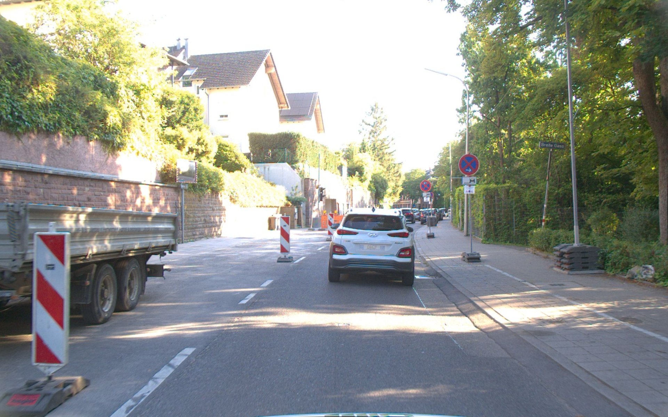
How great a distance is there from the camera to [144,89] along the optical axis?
2249 cm

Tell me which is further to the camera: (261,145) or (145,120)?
(261,145)

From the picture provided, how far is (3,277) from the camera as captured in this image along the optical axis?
5.26m

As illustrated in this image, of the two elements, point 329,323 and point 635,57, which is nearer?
point 329,323

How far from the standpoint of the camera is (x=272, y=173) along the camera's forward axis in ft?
154

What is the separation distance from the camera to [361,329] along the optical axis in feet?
23.9

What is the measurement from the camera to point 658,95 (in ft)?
42.0

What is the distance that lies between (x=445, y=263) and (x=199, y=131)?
2603cm

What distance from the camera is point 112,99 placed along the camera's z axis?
19.8m

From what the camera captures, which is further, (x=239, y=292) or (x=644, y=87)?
(x=644, y=87)

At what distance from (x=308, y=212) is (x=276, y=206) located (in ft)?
18.4

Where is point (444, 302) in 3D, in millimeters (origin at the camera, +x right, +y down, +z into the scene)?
(1814, 1603, 9740)

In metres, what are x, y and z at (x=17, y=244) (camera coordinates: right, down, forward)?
(-2.97, 0.35, 5.18)

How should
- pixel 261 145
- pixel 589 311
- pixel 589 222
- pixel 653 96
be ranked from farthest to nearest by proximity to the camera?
1. pixel 261 145
2. pixel 589 222
3. pixel 653 96
4. pixel 589 311

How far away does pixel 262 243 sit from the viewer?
984 inches

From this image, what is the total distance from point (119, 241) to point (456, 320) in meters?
4.81

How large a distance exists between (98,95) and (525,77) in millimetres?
18629

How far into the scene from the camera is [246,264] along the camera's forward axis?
50.6 ft

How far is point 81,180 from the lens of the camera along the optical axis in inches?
640

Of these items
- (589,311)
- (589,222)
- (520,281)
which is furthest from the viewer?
(589,222)

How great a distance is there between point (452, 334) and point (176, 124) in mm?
32129

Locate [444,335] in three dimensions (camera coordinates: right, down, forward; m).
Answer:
(1.33, 1.58, 7.10)

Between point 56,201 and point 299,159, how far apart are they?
3329cm
